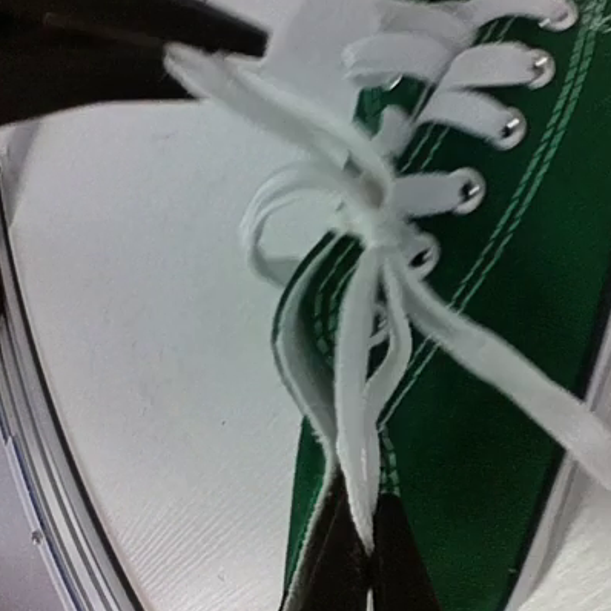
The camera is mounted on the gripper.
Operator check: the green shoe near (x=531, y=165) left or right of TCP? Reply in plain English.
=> It's right for the green shoe near (x=531, y=165).
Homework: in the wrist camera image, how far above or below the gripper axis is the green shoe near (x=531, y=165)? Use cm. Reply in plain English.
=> Looks like 4.8 centimeters up.
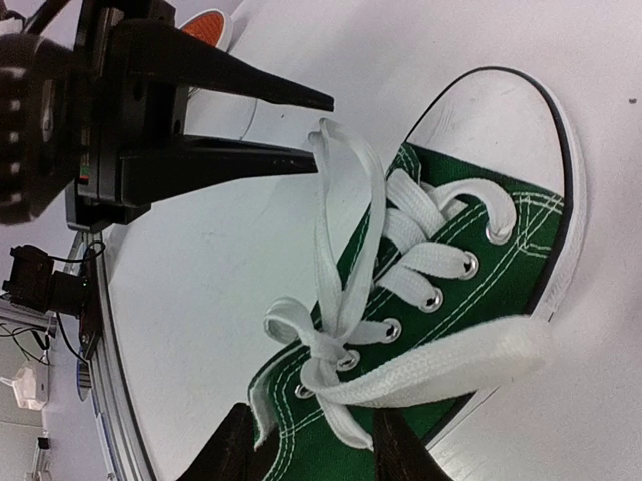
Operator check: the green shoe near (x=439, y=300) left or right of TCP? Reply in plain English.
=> It's right for the green shoe near (x=439, y=300).
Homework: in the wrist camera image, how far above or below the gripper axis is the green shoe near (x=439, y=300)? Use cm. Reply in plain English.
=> Looks like 1.9 centimeters up.
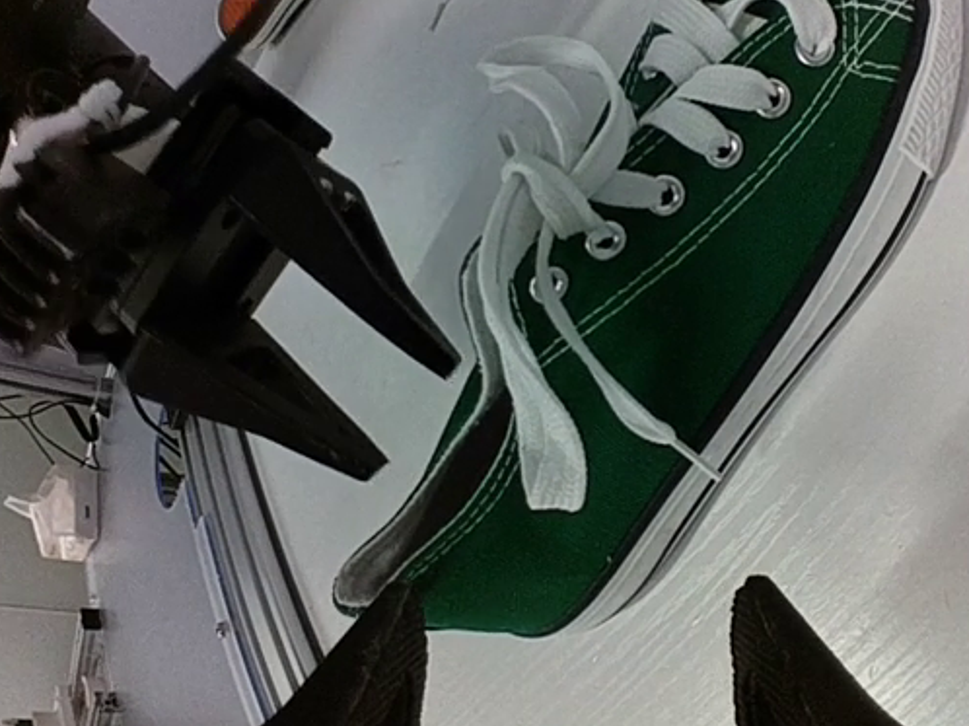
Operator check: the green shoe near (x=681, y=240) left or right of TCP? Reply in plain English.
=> It's right for the green shoe near (x=681, y=240).
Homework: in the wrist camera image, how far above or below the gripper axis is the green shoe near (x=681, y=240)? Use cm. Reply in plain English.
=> Looks like 2.3 centimeters up.
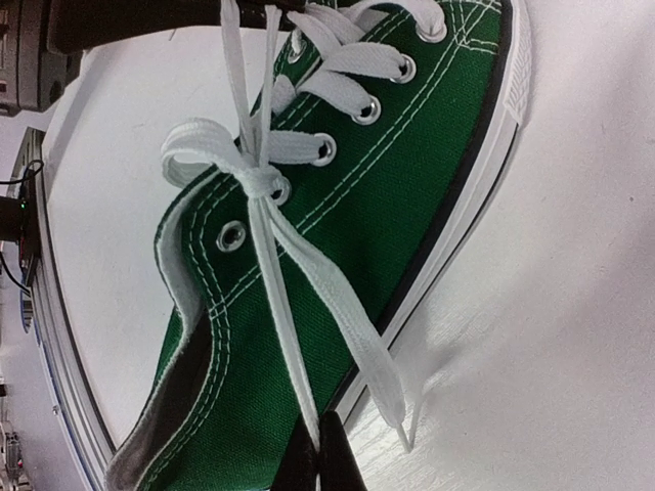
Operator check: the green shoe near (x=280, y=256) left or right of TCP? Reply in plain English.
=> It's left for the green shoe near (x=280, y=256).
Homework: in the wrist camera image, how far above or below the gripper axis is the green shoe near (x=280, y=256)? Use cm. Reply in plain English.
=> Looks like 4.1 centimeters up.
